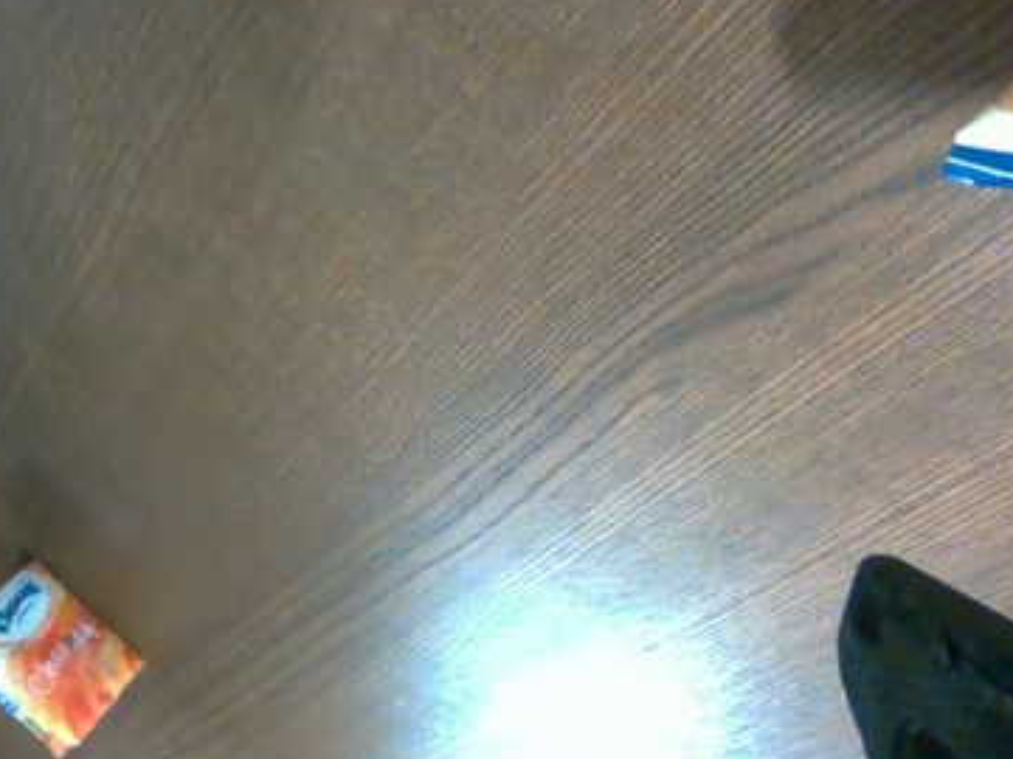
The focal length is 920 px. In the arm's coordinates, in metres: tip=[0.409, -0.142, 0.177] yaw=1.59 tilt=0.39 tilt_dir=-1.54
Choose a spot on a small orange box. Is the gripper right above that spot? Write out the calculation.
Small orange box: pixel (57, 664)
Where the gripper would land: (663, 131)
Gap right in the image ≈ -0.242 m
Gap up in the image ≈ -0.282 m
Image right, in the arm's axes = (cos(yaw), sin(yaw)) = (cos(1.59), sin(1.59)) = (-0.019, 1.000)
Image up, in the arm's axes = (-sin(yaw), cos(yaw)) = (-1.000, -0.019)
Move = gap right × image right + gap up × image up = -0.242 × (-0.019, 1.000) + (-0.282) × (-1.000, -0.019) = (0.287, -0.237) m
Target = tip + move = (0.409, -0.142) + (0.287, -0.237) = (0.696, -0.379) m
Distance to move = √(0.287² + (-0.237)²) = 0.372 m
Lined up (within 0.02 m)? 0.372 ≥ 0.02, so no
